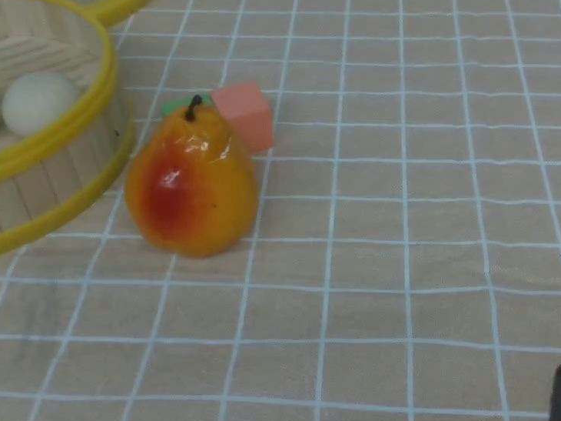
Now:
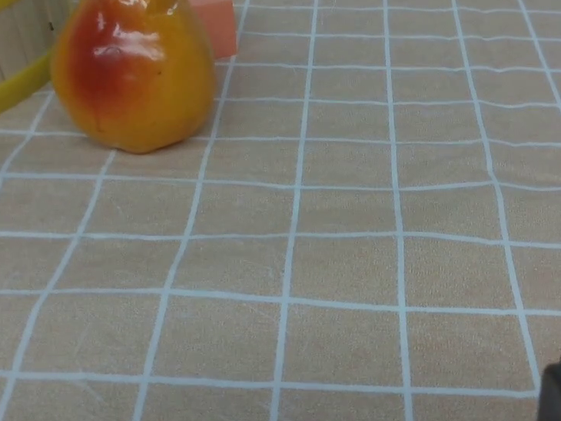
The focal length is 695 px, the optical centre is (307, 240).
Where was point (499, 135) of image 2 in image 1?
[497, 235]
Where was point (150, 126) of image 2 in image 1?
[204, 242]
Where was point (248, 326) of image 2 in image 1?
out of view
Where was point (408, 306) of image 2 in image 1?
[416, 408]
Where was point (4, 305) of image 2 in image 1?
[100, 408]
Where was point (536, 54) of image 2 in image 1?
[534, 144]
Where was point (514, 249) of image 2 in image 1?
[503, 353]
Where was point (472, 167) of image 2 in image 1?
[471, 269]
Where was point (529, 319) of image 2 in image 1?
[512, 420]
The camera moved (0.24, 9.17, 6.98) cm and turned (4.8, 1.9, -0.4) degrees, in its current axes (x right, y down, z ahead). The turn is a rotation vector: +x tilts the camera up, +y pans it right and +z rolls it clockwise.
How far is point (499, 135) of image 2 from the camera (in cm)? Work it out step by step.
Match in image 1: (497, 235)
Lens distortion: small
Corrected for the turn = (497, 235) rotated by (-4.8, -1.9, 0.4) degrees = (473, 294)
Parallax in y = 294 − 135 = 159 px
Pixels from centre = 294 − 240 = 54 px
Depth = (focal length × move down − pixels from centre × move ahead) ÷ parallax = (695 × 9.17 − 54 × 6.98) ÷ 159 = (6373.15 − 376.92) ÷ 159 = 5996.23 ÷ 159 = 37.7 cm
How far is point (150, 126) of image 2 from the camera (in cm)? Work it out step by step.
Match in image 1: (204, 242)
Lens distortion: small
Corrected for the turn = (204, 242) rotated by (-4.8, -1.9, 0.4) degrees = (180, 300)
Parallax in y = 300 − 126 = 174 px
Pixels from centre = 300 − 240 = 60 px
Depth = (focal length × move down − pixels from centre × move ahead) ÷ parallax = (695 × 9.17 − 60 × 6.98) ÷ 174 = (6373.15 − 418.8) ÷ 174 = 5954.35 ÷ 174 = 34.2 cm
